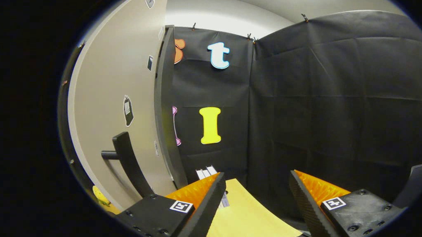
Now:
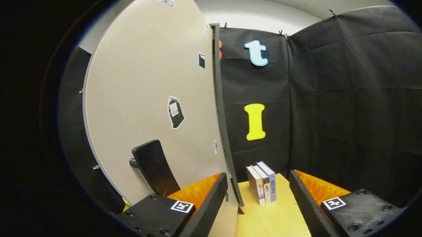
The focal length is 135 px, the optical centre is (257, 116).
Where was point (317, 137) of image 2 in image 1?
[274, 143]
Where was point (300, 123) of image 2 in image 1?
[257, 129]
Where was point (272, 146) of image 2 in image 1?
[229, 151]
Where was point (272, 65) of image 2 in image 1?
[234, 69]
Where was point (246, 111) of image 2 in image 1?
[201, 114]
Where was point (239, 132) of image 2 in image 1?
[193, 135]
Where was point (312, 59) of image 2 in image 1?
[274, 64]
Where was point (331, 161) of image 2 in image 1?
[288, 169]
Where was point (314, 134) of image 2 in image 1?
[270, 140]
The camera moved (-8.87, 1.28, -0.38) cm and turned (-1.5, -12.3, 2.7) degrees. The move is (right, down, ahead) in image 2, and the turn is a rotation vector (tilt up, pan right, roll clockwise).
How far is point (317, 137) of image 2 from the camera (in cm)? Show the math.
Same point in image 1: (274, 143)
Lens distortion: too large to triangulate
Depth by eye ≈ 73.7 cm
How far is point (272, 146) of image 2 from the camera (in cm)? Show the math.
Same point in image 1: (229, 151)
Lens distortion: too large to triangulate
Depth by eye ≈ 85.7 cm
